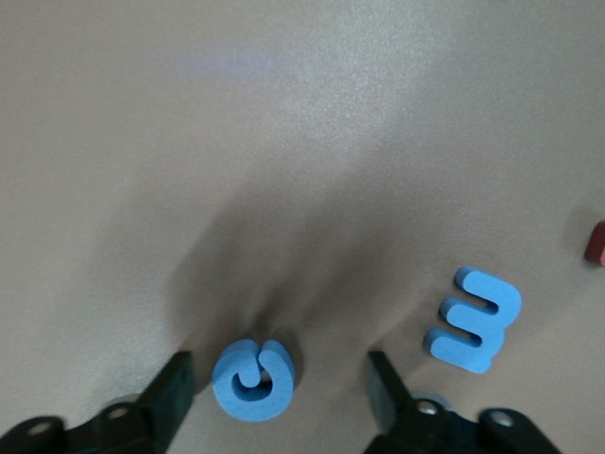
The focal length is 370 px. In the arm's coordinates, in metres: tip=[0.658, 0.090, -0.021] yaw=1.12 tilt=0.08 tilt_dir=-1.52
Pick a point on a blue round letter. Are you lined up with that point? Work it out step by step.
Blue round letter: pixel (253, 380)
Spot straight below the gripper: (280, 361)
Gap right in the picture ≈ -0.007 m
Gap up in the picture ≈ 0.007 m (measured in the arm's xy plane; from this camera angle, the point appears below the landing spot)
Picture right, in the arm's axes = (cos(yaw), sin(yaw)) = (cos(1.12), sin(1.12)) = (0.436, 0.900)
Picture up, in the arm's axes = (-sin(yaw), cos(yaw)) = (-0.900, 0.436)
Move = gap right * picture right + gap up * picture up = -0.007 * (0.436, 0.900) + 0.007 * (-0.900, 0.436) = (-0.009, -0.003) m
Target = tip + move = (0.658, 0.090) + (-0.009, -0.003) = (0.649, 0.087) m
Distance to move = sqrt((-0.009)^2 + (-0.003)^2) = 0.009 m
Lined up (within 0.02 m)? 0.009 < 0.02, so yes
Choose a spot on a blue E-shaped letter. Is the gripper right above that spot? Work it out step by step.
Blue E-shaped letter: pixel (475, 320)
Spot straight below the gripper: (280, 361)
Gap right in the picture ≈ 0.075 m
Gap up in the picture ≈ 0.029 m
Picture right, in the arm's axes = (cos(yaw), sin(yaw)) = (cos(1.12), sin(1.12)) = (0.436, 0.900)
Picture up, in the arm's axes = (-sin(yaw), cos(yaw)) = (-0.900, 0.436)
Move = gap right * picture right + gap up * picture up = 0.075 * (0.436, 0.900) + 0.029 * (-0.900, 0.436) = (0.007, 0.080) m
Target = tip + move = (0.658, 0.090) + (0.007, 0.080) = (0.665, 0.170) m
Distance to move = sqrt(0.007^2 + 0.080^2) = 0.080 m
Lined up (within 0.02 m)? 0.080 >= 0.02, so no
